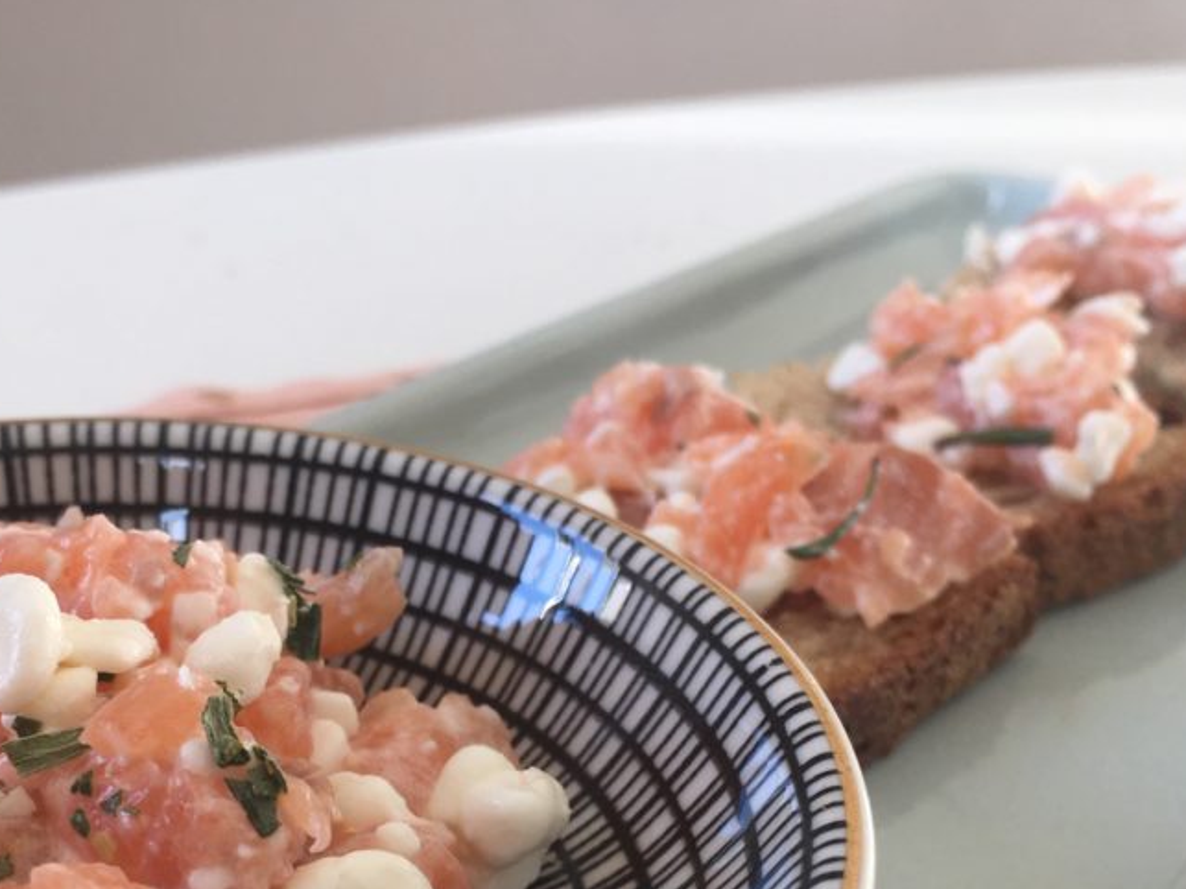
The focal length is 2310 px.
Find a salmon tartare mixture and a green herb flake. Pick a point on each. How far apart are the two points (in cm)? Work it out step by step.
Salmon tartare mixture: pixel (770, 493), depth: about 27.5 cm
Green herb flake: pixel (998, 436), depth: about 30.2 cm
Gap across the image: about 3.5 cm
Depth gap = 30.2 - 27.5 = 2.7 cm
Straight-line distance = sqrt(gap across the image^2 + depth gap^2) = sqrt(3.5^2 + 2.7^2) = 4.4 cm
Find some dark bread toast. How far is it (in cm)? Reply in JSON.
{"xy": [1065, 522], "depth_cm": 29.3}
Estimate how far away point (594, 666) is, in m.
0.230
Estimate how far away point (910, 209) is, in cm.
39.6
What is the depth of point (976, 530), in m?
0.283
